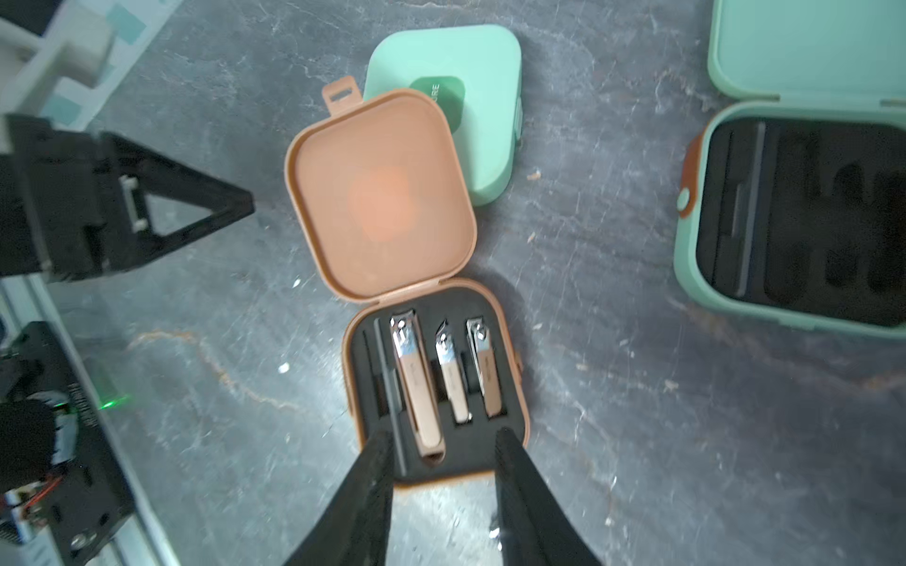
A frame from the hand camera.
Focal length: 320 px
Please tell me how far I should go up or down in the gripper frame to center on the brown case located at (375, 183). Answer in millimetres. up 47 mm
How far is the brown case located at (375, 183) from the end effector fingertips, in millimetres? 151 mm
